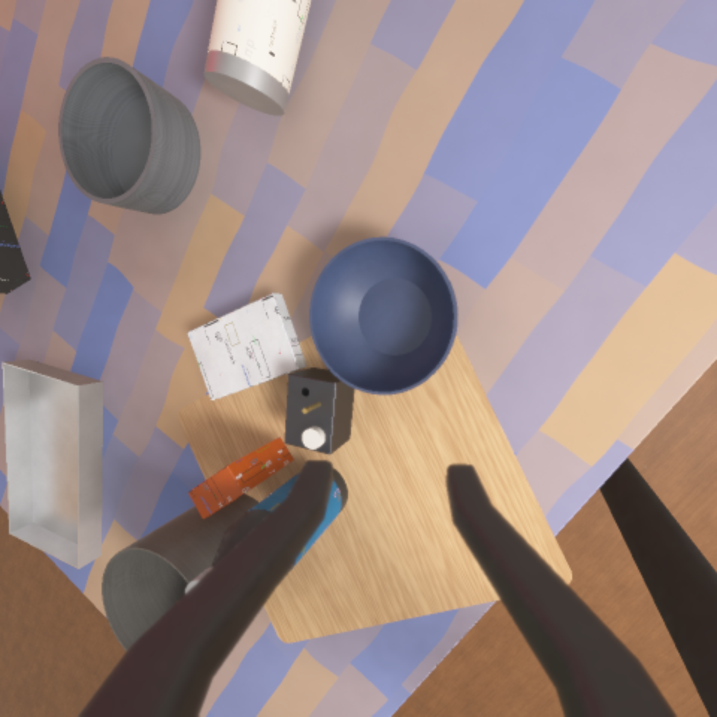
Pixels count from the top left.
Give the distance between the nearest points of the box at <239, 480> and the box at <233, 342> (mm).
59
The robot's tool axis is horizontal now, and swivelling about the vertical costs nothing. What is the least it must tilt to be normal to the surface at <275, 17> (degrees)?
31
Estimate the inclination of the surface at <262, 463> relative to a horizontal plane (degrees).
90
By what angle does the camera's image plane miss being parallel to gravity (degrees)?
66
